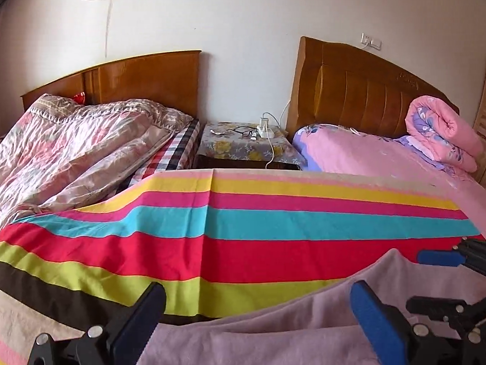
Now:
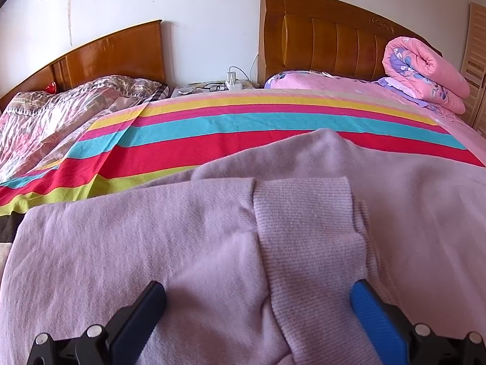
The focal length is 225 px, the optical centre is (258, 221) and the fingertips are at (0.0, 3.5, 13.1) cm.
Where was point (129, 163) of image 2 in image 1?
[226, 264]
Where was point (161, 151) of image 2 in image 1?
[258, 257]
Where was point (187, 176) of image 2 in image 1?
[309, 308]
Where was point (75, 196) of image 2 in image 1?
[171, 294]
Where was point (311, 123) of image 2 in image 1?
[372, 227]
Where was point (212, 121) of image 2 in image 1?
[293, 219]
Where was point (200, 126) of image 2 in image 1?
[284, 224]
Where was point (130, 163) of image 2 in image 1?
[228, 264]
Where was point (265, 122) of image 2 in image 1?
[339, 227]
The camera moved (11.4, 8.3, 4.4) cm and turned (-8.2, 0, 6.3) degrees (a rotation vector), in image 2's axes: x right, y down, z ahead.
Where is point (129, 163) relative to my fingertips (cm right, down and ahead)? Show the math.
Match in image 1: (226, 264)
Lens distortion: too large to triangulate
Estimated depth ≈ 21.6 cm
Right of the camera ≈ -14.5 cm
Down from the camera ≈ -6.5 cm
Offset = (right, down, depth) − fingertips = (-14.5, -6.5, 21.6) − (0.0, 3.5, 13.1) = (-14.5, -10.0, 8.5) cm
Is that point where the fingertips would close? no
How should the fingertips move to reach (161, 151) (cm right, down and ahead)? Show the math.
Match in image 1: (258, 257)
Lens distortion: too large to triangulate
Estimated depth ≈ 23.1 cm
Right of the camera ≈ -11.1 cm
Down from the camera ≈ -8.0 cm
Offset = (right, down, depth) − fingertips = (-11.1, -8.0, 23.1) − (0.0, 3.5, 13.1) = (-11.1, -11.5, 10.0) cm
Is that point where the fingertips would close? no
